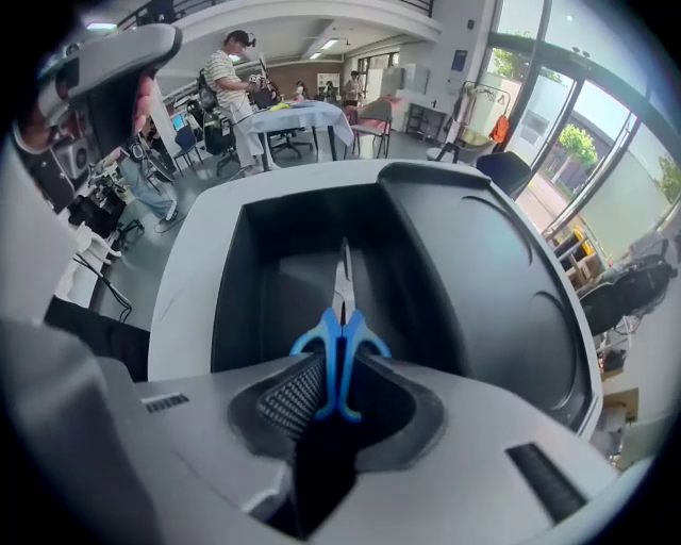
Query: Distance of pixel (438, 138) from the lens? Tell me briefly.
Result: Close to 2.56 m.
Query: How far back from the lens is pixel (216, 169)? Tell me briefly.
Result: Maybe 1.97 m.
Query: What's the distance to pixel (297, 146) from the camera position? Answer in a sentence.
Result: That's 2.20 m.
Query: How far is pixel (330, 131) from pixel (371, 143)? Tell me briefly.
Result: Roughly 1.88 m in a straight line.
